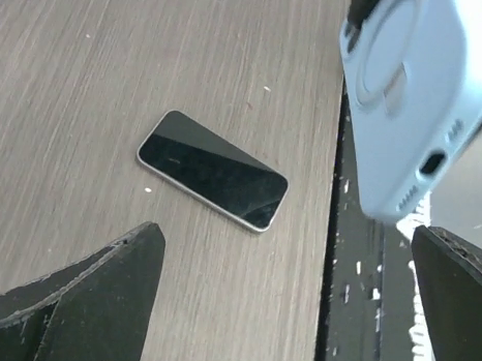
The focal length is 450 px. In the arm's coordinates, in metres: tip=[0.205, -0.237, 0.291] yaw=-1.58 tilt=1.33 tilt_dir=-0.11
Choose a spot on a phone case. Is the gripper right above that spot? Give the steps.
Phone case: pixel (424, 56)
Where the gripper would land: (171, 327)
Error right in the image ~ 0.031 m
Error up in the image ~ 0.054 m
Image right, in the arm's axes = (cos(yaw), sin(yaw)) = (cos(-1.58), sin(-1.58)) = (-0.009, -1.000)
Image up, in the arm's axes = (-sin(yaw), cos(yaw)) = (1.000, -0.009)
Move = error right * image right + error up * image up = 0.031 * (-0.009, -1.000) + 0.054 * (1.000, -0.009) = (0.054, -0.031) m
Goal = tip + move = (0.205, -0.237) + (0.054, -0.031) = (0.259, -0.268) m
Distance to move = sqrt(0.054**2 + (-0.031)**2) = 0.062 m
Lined up (within 0.02 m)? 0.062 >= 0.02, so no
